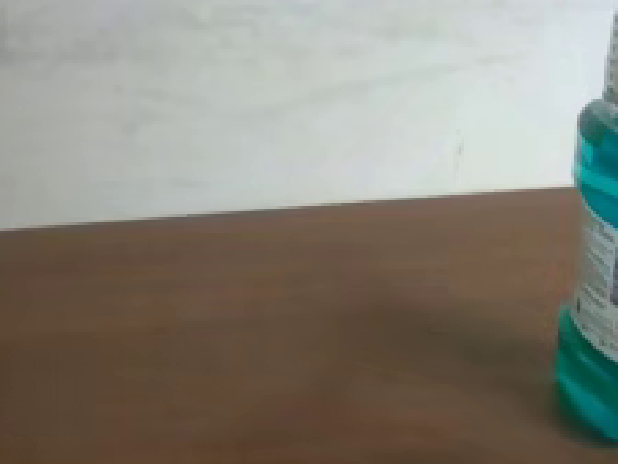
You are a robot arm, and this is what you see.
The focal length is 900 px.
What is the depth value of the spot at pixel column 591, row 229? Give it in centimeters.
36.9 centimeters
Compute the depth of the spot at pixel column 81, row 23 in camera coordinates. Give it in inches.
22.9 inches
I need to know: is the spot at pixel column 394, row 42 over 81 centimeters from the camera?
no
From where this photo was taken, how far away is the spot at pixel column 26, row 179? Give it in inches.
24.4 inches
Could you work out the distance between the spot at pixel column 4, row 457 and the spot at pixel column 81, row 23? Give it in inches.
11.8 inches
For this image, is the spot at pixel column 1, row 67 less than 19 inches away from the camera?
no
